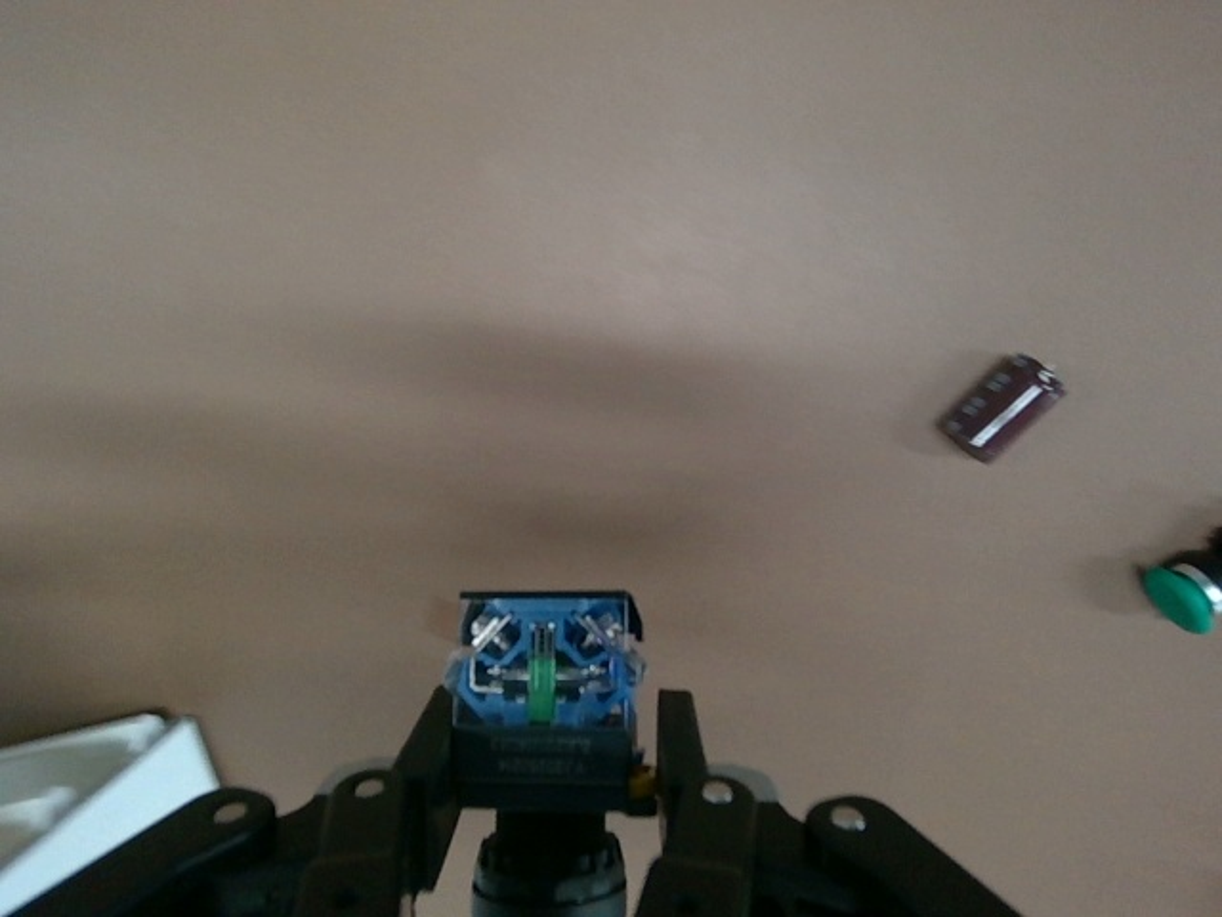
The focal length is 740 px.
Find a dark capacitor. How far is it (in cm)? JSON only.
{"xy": [999, 405], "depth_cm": 36.3}
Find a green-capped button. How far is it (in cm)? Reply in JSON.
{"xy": [1184, 597], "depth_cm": 37.5}
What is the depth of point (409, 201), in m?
0.383
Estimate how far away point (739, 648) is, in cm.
42.5
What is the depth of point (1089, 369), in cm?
38.0
